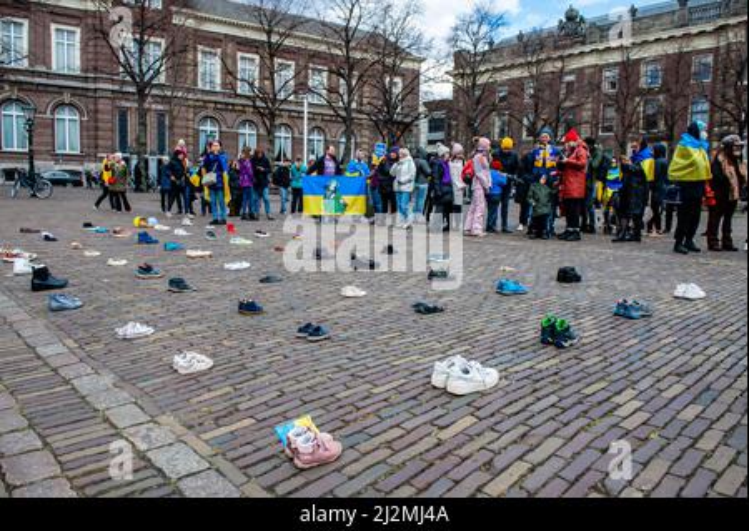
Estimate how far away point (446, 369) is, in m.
4.043
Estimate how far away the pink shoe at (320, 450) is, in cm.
297.9
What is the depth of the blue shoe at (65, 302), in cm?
617.6
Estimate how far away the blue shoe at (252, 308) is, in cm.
605.5
